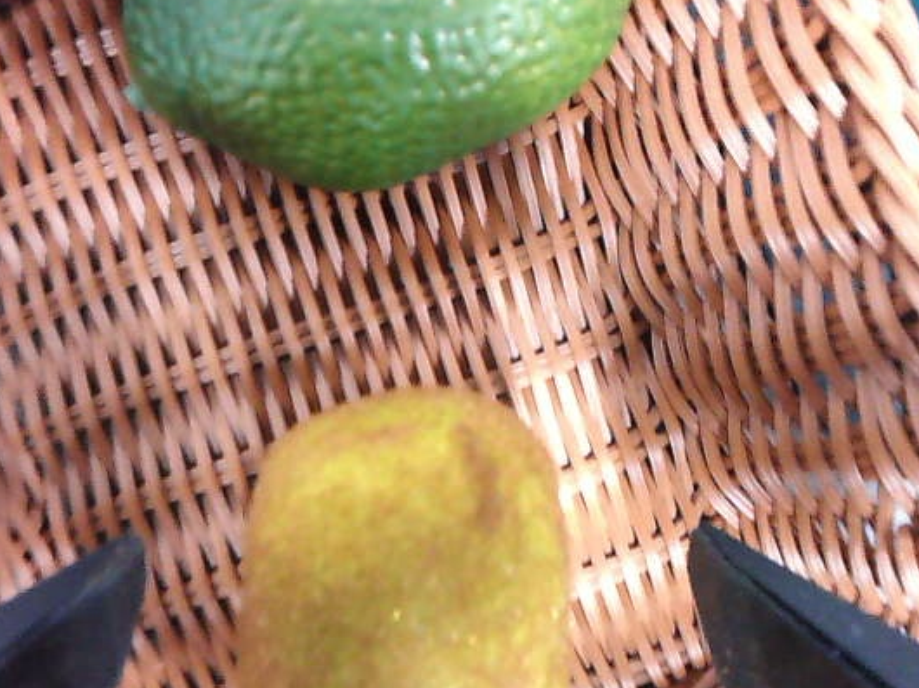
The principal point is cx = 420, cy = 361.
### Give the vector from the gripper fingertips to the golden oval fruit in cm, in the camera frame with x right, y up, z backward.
(-0.3, -0.2, 1.3)

